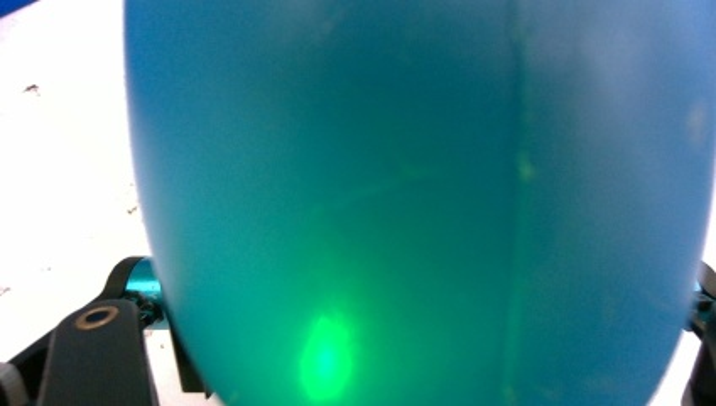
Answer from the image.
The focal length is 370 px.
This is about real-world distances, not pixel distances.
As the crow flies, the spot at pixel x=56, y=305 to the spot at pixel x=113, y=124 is 4.5 inches.
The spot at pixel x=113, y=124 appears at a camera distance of 8.9 inches.
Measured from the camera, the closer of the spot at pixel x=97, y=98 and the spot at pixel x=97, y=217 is the spot at pixel x=97, y=217.
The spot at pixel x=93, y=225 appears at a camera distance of 7.5 inches.
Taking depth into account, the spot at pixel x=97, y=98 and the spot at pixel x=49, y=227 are 3.7 inches apart.
